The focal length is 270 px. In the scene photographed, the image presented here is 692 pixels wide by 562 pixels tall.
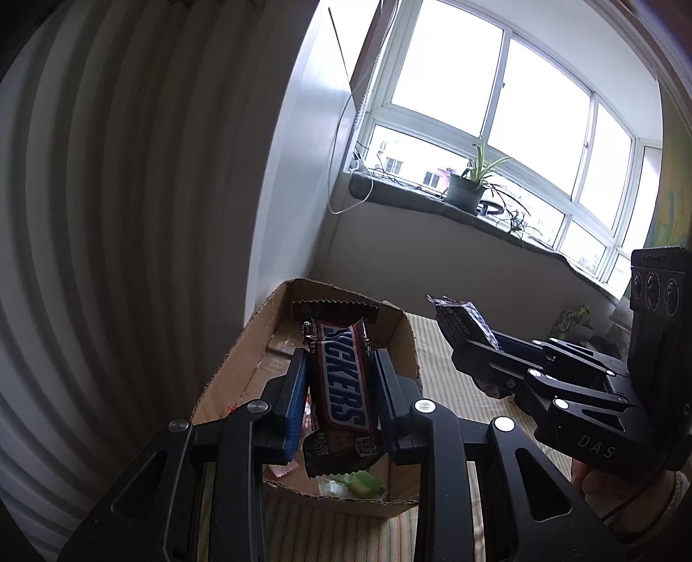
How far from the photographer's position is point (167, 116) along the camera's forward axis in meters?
0.154

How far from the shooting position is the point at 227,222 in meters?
0.190

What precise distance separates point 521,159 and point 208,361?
1968 millimetres

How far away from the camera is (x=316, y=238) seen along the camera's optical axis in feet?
2.410

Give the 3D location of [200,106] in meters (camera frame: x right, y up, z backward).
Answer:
(-0.110, 0.141, -0.151)

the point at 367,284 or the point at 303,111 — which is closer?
the point at 303,111

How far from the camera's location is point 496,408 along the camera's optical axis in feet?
1.001

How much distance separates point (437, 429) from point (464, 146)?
171.8 centimetres

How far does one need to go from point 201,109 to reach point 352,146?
2.368 feet

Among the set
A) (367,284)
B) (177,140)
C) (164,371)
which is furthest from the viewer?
(367,284)

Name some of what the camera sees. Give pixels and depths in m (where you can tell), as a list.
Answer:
- green packet [571,319]
- open cardboard box [225,368]: 0.194 m
- potted plant [465,189]: 0.826 m

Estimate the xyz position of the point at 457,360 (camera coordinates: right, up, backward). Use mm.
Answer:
(66, -41, -136)

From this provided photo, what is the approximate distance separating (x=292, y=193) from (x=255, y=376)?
0.218 m

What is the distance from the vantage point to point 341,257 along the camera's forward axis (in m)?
0.890

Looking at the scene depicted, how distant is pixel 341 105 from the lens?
1.376ft

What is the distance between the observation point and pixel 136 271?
21.6cm

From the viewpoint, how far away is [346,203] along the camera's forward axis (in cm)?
81.1

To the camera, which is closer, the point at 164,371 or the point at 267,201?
the point at 267,201
